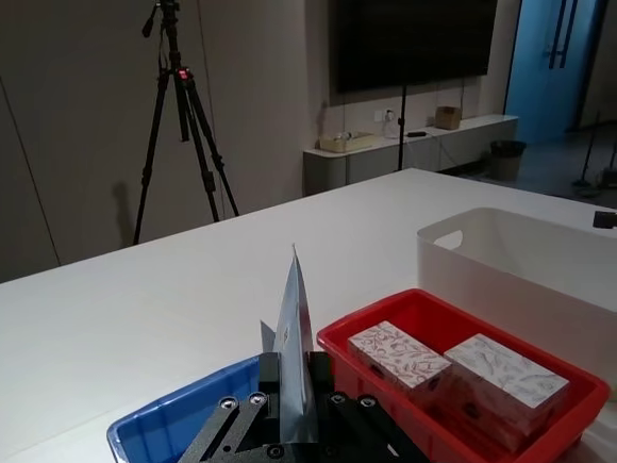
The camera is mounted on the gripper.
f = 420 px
- the white leafy-patterned box near (407, 364) len (cm): 9
- range to the white bin (cm): 44
- depth at the white leafy-patterned box near (407, 364) (cm): 41
